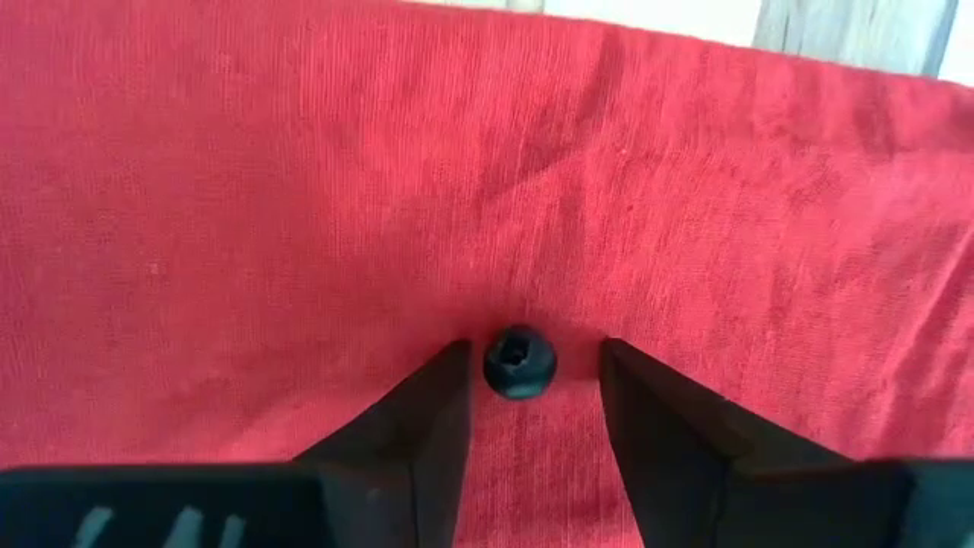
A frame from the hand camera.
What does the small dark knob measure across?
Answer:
1.4 centimeters
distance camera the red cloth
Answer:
8.9 centimeters
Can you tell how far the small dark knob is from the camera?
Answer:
9.8 centimeters
